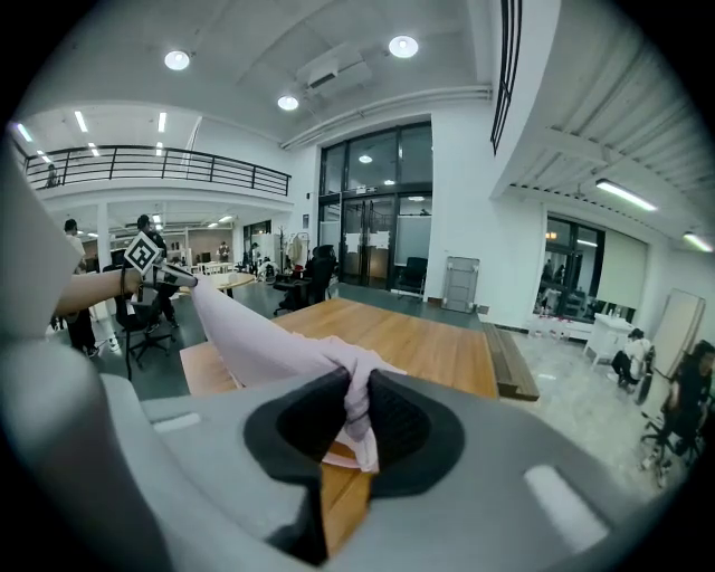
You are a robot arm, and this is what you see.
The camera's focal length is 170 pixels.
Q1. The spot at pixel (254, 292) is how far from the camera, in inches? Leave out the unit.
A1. 150.1

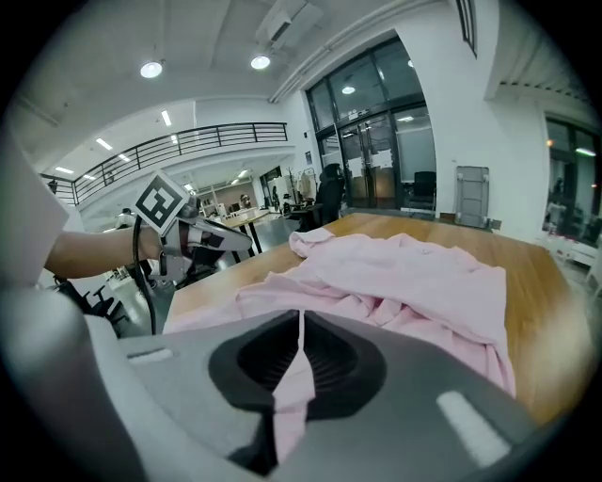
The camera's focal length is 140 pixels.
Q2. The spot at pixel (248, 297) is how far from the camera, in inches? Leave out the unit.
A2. 12.2

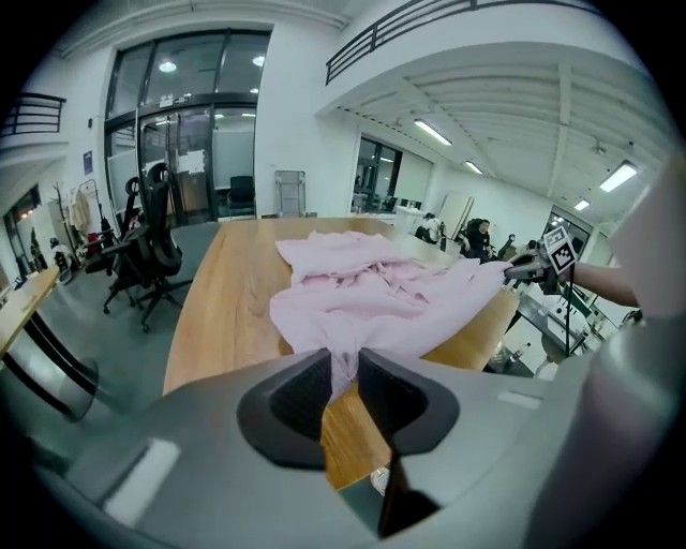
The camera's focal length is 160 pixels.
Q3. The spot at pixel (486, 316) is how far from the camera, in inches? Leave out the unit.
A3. 14.0

